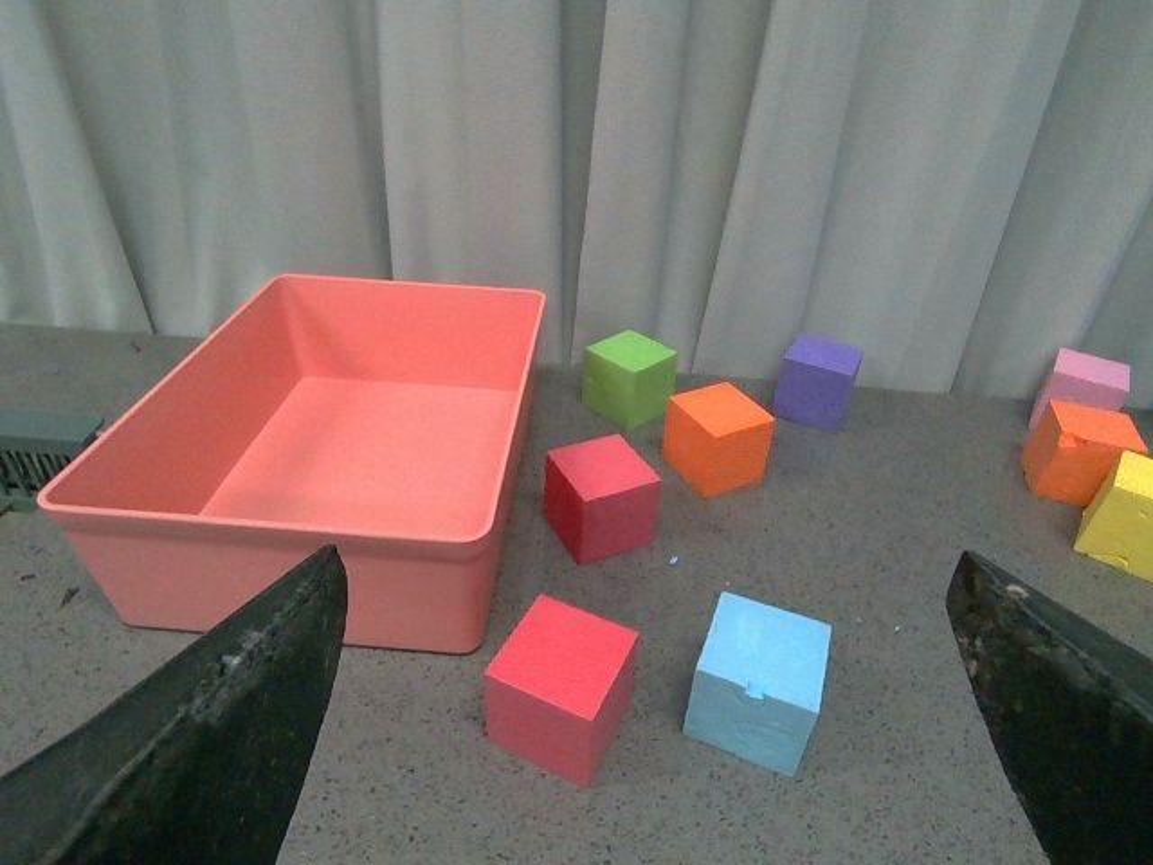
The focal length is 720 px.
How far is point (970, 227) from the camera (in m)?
0.642
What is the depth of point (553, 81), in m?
0.613
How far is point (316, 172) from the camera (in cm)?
66.2
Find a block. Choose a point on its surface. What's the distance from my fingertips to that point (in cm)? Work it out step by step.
Where the fingertips would meet: at (648, 573), depth ≈ 10.2 cm
Block: at (559, 680), depth ≈ 34.7 cm
Forward = object depth - fingertip depth = 34.7 - 10.2 = 24.5 cm
Right of the fingertips ≈ -1.8 cm
Down from the fingertips ≈ 9.6 cm
Distance = √(forward² + right² + down²) = √(24.5² + (-1.8)² + 9.6²) = 26.4 cm
